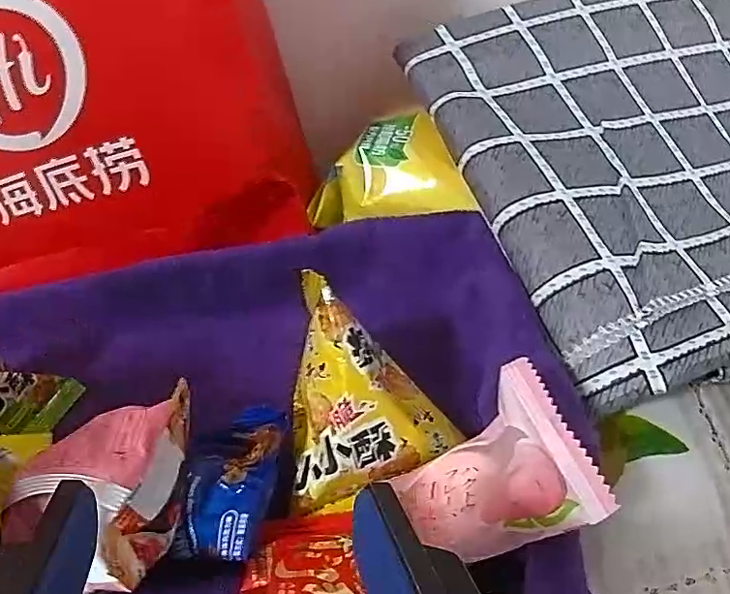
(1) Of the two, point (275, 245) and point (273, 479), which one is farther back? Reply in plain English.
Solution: point (275, 245)
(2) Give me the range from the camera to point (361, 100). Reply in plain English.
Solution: Depth: 37.7 centimeters.
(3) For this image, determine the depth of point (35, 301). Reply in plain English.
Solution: About 29.2 centimeters from the camera.
